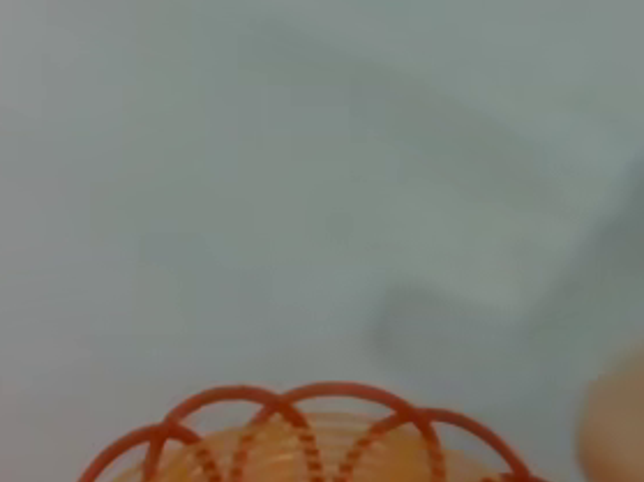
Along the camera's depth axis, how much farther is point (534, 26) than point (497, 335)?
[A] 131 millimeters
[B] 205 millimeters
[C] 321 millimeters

B

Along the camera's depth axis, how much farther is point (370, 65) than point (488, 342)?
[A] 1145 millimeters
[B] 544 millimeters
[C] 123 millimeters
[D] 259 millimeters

C

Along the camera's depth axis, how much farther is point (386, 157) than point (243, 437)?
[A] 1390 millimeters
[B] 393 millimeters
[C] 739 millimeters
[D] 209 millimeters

D

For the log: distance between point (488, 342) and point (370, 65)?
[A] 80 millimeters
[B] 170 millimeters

B

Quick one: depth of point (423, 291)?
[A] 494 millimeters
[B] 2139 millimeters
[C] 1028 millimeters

A

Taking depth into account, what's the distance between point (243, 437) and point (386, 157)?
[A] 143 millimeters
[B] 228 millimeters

B

